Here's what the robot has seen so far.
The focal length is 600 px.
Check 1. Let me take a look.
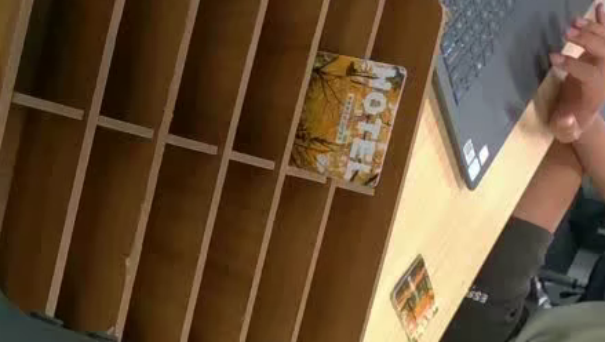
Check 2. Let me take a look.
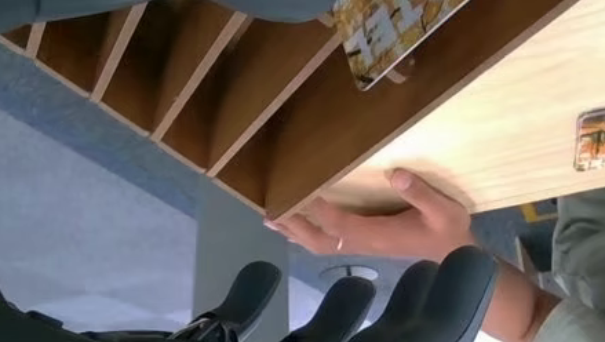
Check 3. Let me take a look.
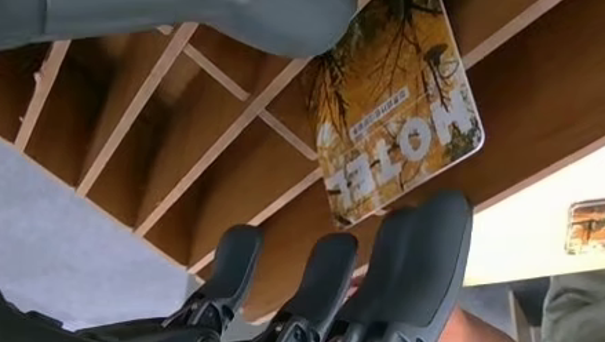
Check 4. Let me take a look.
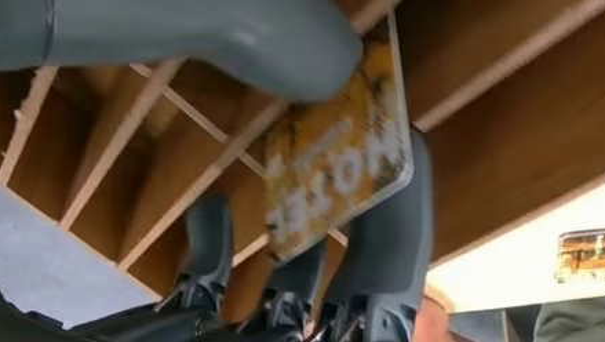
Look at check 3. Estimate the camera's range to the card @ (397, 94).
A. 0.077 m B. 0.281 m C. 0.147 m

C.

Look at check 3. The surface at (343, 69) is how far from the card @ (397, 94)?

0.023 m

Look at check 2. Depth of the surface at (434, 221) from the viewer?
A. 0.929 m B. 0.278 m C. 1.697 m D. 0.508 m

D.

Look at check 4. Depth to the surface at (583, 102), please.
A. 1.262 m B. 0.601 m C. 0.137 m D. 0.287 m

C.

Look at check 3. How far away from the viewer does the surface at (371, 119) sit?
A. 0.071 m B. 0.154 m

B.

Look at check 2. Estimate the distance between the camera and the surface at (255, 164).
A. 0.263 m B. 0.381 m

A.

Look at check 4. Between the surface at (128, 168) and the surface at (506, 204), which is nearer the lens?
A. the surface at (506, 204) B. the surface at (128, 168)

A.

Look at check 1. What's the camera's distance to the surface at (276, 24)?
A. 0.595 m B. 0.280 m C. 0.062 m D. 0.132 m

B.

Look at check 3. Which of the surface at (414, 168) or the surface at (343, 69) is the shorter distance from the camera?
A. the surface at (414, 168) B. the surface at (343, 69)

A.

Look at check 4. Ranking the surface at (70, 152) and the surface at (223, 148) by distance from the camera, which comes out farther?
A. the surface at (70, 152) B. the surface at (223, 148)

A.

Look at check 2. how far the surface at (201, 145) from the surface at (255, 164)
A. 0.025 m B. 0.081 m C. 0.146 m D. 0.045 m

A.

